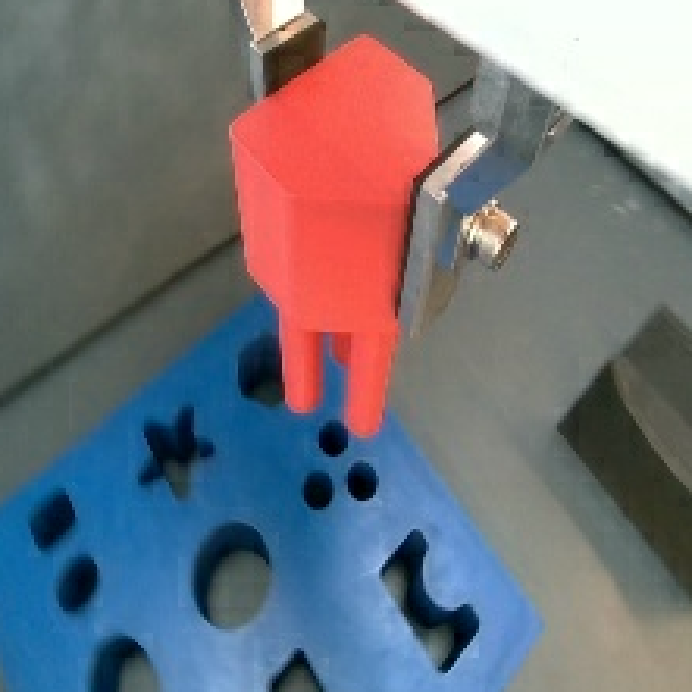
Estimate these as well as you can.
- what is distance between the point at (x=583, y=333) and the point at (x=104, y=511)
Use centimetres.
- 36.7 centimetres.
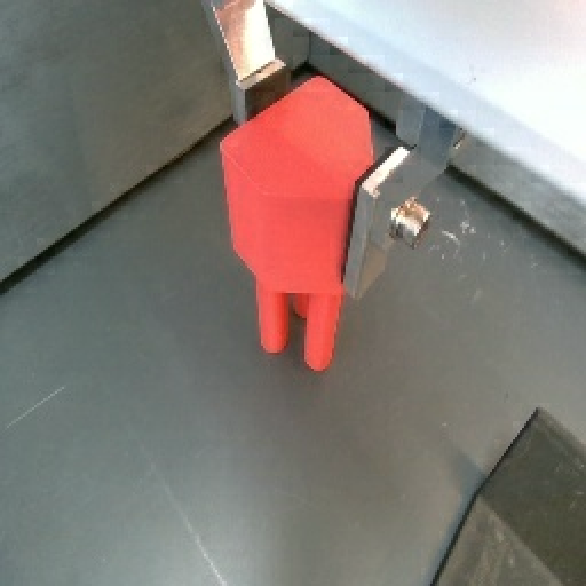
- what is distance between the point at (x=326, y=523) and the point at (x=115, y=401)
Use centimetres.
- 11.8 centimetres.
